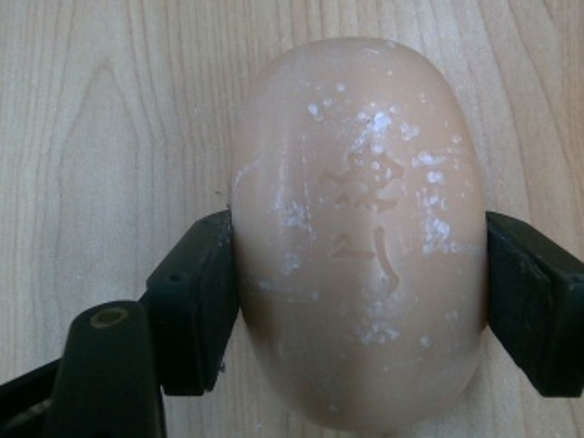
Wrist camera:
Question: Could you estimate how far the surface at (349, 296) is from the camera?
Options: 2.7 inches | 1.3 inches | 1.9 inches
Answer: 2.7 inches

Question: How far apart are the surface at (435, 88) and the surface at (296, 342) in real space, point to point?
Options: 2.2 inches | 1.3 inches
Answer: 2.2 inches

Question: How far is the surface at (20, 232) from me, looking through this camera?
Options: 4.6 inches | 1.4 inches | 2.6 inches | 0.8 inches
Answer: 4.6 inches

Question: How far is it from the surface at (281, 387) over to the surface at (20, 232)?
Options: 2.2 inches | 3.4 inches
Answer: 3.4 inches

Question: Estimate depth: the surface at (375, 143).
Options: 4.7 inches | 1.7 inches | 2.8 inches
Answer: 2.8 inches

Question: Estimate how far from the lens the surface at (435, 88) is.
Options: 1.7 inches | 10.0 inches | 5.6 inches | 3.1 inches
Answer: 3.1 inches

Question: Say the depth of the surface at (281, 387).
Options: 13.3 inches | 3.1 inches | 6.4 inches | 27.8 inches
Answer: 3.1 inches

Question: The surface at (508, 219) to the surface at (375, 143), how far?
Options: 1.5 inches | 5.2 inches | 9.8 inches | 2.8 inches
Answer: 1.5 inches

